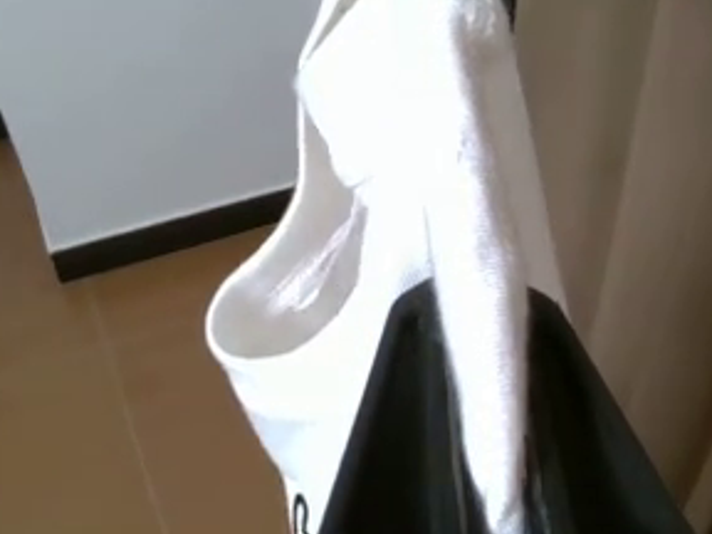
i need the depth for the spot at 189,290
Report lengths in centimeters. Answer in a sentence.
The spot at 189,290 appears at a camera distance of 202 centimeters.
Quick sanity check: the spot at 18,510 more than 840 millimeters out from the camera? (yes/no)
Yes.
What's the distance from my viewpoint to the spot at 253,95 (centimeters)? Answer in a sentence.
The spot at 253,95 sits 200 centimeters from the camera.
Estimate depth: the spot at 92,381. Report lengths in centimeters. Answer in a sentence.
Relative to the camera, the spot at 92,381 sits at a depth of 177 centimeters.
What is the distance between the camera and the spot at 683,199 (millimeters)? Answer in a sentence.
The spot at 683,199 sits 1123 millimeters from the camera.
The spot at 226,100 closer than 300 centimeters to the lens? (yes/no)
Yes.
